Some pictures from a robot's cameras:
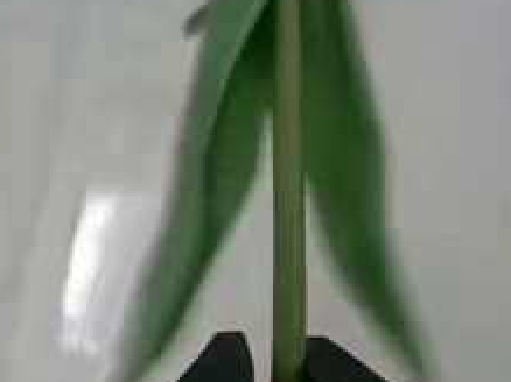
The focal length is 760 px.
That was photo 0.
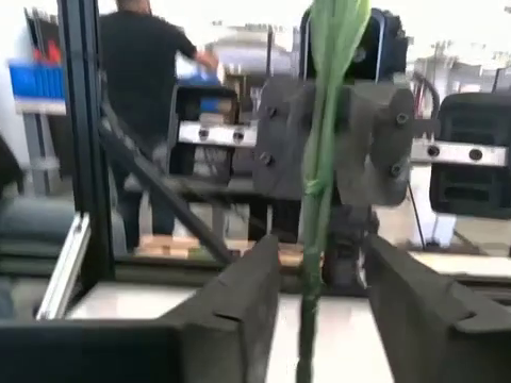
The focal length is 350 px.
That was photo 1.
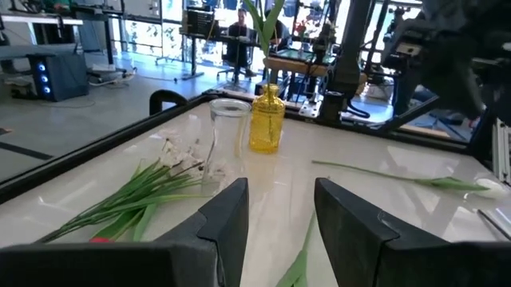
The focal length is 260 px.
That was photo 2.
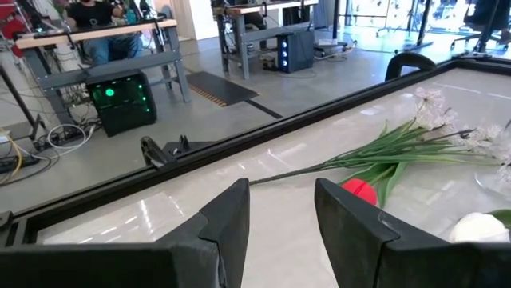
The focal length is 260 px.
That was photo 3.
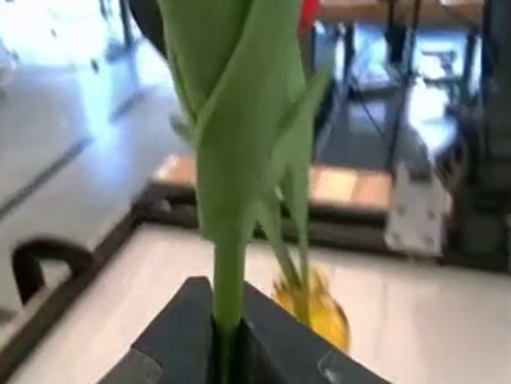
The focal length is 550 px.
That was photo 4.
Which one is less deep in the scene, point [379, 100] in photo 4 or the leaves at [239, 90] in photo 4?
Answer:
The leaves at [239, 90] in photo 4
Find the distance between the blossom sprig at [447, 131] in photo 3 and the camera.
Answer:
0.299 m
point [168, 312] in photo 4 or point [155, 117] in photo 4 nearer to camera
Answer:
Point [168, 312] in photo 4
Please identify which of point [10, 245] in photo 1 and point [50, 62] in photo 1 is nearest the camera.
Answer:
Point [10, 245] in photo 1
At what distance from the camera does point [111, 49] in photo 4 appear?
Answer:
3.903 m
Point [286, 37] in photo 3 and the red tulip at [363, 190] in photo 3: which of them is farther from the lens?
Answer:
Point [286, 37] in photo 3
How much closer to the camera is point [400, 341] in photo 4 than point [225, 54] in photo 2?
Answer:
3.280 m
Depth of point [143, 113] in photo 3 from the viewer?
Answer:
2.591 m
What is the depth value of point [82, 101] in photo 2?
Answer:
2.671 m
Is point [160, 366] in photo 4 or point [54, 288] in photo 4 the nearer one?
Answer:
Point [160, 366] in photo 4
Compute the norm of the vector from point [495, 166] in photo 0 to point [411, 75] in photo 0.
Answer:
0.054 m
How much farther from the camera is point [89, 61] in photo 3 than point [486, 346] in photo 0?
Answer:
2.440 m
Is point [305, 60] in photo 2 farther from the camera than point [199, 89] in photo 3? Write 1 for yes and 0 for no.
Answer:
0
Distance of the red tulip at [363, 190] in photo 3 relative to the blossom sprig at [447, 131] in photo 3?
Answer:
0.145 m
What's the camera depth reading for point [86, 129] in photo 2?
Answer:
2.083 m
